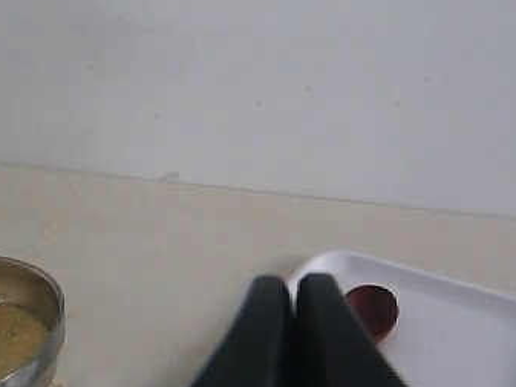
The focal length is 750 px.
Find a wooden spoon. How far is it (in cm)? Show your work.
Position in the image: (374, 311)
Edges: (362, 285), (391, 330)
Size in pixels = √((391 - 362)² + (330 - 285)²) = 54 px
Physical size ≈ 3.7 cm
Distance = focal length · physical size / size in pixels = 750 · 3.7 / 54 = 51.4 cm
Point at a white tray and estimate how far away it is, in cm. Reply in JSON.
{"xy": [486, 366], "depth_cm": 48.0}
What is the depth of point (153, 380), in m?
0.45
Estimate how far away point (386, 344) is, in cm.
49.4
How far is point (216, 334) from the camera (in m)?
0.50
